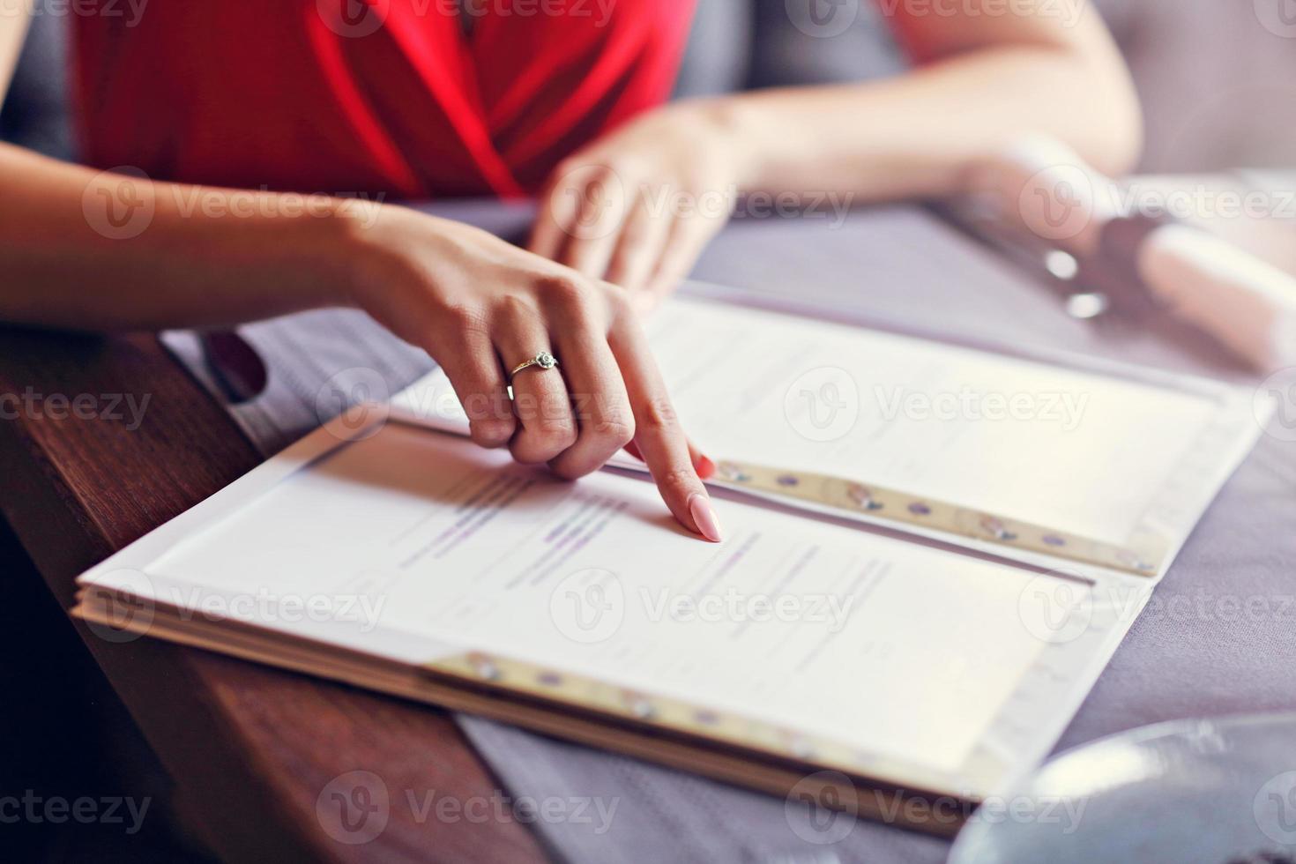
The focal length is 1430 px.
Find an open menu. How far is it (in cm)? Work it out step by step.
Position in the image: (756, 634)
Edges: (85, 598), (1191, 525)
Apparent size = √((1191 - 85)² + (598 - 525)²) = 1108 px
Real size ≈ 37.0 cm
Distance = focal length × real size / apparent size = 1430 × 37.0 / 1108 = 47.8 cm
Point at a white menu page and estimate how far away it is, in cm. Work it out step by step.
Position in the image: (633, 592)
Edges: (173, 547), (1028, 663)
Apparent size = √((1028 - 173)² + (663 - 547)²) = 863 px
Real size ≈ 28.0 cm
Distance = focal length × real size / apparent size = 1430 × 28.0 / 863 = 46.4 cm
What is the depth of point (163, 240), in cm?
60.1
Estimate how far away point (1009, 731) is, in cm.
41.7
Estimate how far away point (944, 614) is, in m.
0.46
